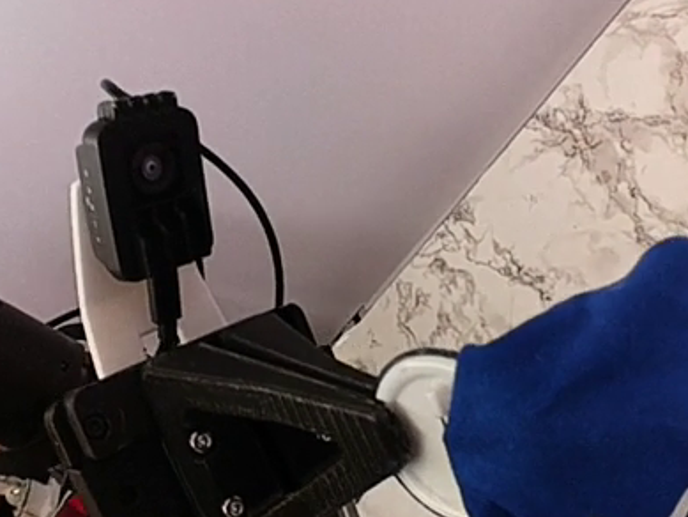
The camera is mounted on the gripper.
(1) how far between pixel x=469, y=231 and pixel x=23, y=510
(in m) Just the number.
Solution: 1.172
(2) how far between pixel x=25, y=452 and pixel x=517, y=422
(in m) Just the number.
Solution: 0.204
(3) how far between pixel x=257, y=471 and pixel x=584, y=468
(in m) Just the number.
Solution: 0.096
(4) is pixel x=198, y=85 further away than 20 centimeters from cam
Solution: Yes.
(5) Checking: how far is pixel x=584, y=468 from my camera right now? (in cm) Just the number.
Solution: 10.3
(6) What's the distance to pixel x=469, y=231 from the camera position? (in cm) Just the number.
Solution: 54.6
